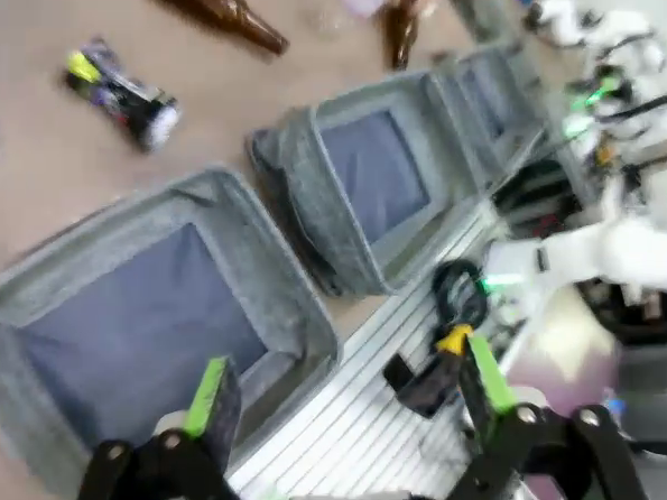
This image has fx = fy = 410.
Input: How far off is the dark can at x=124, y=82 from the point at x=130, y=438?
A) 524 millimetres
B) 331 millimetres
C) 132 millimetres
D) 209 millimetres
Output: B
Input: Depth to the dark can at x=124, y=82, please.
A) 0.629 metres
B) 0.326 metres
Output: B
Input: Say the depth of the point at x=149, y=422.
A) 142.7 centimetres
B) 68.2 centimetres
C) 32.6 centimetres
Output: C
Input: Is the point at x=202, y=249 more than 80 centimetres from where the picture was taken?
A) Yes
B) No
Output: B
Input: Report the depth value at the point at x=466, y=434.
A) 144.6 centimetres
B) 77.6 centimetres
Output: B
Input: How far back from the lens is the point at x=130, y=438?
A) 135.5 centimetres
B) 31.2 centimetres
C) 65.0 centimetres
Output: B
